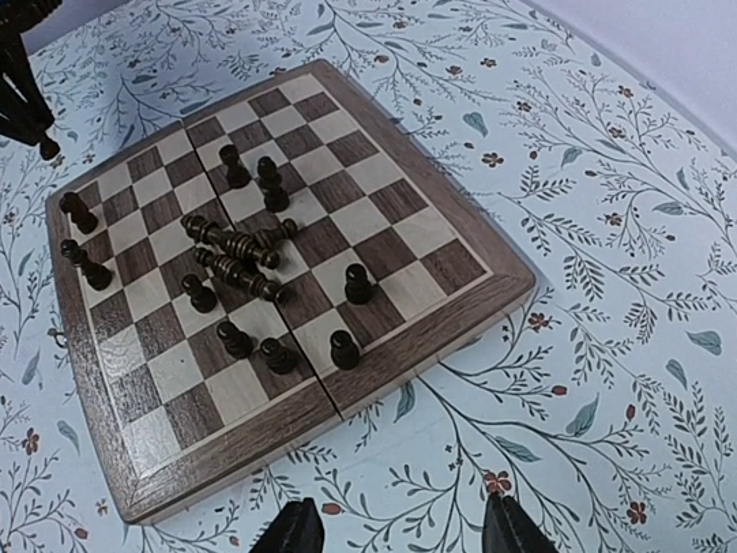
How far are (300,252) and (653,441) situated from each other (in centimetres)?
25.3

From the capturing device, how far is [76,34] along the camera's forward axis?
0.56 meters

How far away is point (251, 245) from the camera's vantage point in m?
0.28

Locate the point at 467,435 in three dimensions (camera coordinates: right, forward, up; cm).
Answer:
(5.7, 25.2, -9.1)

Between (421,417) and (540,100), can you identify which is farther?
(540,100)

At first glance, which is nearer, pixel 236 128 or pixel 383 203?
pixel 383 203

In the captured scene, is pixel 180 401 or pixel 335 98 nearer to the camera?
pixel 180 401

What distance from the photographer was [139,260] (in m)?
0.30

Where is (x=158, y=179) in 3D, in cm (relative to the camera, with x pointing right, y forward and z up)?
(-16.5, 33.5, 7.6)

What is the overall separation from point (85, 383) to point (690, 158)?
52.1 centimetres

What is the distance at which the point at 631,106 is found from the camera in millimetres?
388

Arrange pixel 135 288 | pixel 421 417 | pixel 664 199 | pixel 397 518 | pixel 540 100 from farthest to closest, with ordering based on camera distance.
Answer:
pixel 540 100 > pixel 664 199 > pixel 135 288 > pixel 421 417 > pixel 397 518

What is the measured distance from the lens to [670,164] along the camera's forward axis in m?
0.35

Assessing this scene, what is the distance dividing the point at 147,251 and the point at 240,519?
187 mm

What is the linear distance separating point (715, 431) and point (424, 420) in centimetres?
19.8

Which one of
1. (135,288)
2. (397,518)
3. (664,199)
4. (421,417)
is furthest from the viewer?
(664,199)

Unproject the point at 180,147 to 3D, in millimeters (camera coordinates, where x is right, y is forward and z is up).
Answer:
(-154, 350, 105)

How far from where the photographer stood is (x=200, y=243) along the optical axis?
300 mm

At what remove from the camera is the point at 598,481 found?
23.0 centimetres

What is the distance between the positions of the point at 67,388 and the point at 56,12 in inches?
25.34

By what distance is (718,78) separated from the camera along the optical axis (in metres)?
0.36

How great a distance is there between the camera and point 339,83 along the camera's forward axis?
378mm

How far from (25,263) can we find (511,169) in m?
0.43
